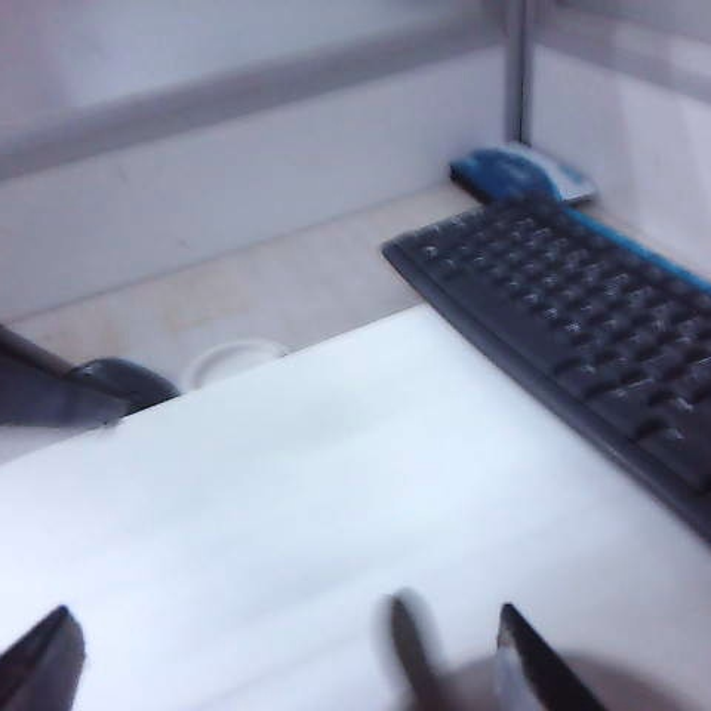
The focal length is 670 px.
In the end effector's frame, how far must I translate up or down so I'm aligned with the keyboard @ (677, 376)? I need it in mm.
111 millimetres down
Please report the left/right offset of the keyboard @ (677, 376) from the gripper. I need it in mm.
172 millimetres to the right
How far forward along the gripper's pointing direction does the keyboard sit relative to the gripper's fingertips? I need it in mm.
233 millimetres
